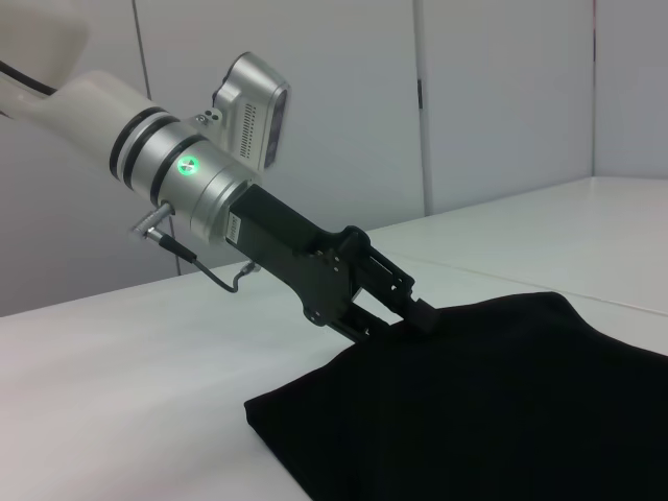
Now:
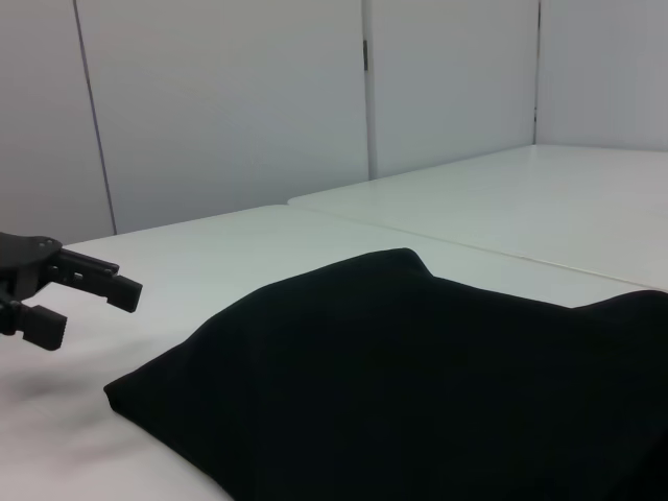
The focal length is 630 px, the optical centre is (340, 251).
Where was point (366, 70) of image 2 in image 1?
[421, 108]
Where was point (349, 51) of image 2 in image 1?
[404, 90]
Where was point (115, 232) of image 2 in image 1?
[179, 269]
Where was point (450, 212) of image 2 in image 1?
[510, 248]
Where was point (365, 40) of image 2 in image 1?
[420, 79]
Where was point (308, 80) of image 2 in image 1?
[364, 119]
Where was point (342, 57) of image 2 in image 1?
[398, 96]
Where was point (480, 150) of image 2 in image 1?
[537, 183]
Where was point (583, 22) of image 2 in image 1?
[642, 54]
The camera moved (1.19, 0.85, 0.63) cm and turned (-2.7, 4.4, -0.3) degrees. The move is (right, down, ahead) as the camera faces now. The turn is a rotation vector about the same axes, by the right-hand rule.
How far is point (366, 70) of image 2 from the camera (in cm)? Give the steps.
In image 1: (421, 108)
Lens distortion: small
Without the rotation = (421, 108) rotated by (2.7, -4.4, 0.3) degrees = (374, 78)
Shift in x = 374 - 366 = 8 px, too small to triangulate
Estimated depth ≈ 99.8 cm
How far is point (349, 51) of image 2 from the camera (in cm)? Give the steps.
In image 1: (404, 90)
Lens distortion: small
Without the rotation = (404, 90) rotated by (2.7, -4.4, 0.3) degrees = (357, 59)
Shift in x = 357 - 349 = 8 px, too small to triangulate
Estimated depth ≈ 97.4 cm
